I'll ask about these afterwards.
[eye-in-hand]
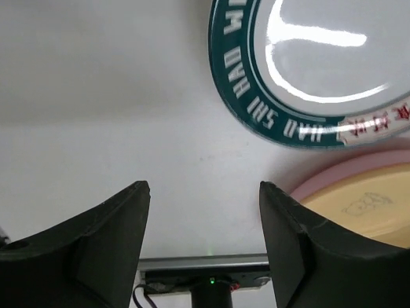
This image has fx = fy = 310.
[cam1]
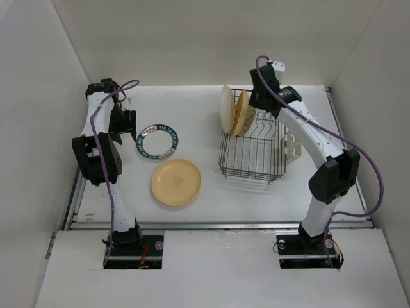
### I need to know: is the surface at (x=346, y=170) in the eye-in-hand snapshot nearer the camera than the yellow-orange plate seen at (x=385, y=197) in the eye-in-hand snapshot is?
yes

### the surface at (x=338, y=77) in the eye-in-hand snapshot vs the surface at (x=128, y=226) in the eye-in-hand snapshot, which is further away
the surface at (x=338, y=77) in the eye-in-hand snapshot

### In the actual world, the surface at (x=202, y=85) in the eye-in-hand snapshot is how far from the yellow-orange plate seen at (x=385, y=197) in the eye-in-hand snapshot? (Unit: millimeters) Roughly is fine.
232 mm

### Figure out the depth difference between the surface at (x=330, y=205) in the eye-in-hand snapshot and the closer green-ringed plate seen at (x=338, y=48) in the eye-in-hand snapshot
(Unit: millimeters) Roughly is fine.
135 mm

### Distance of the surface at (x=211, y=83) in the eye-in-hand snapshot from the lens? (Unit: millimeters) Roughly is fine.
199 mm

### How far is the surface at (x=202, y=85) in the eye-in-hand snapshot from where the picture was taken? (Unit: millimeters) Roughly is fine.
200 mm

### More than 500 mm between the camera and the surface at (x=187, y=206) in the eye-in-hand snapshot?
no

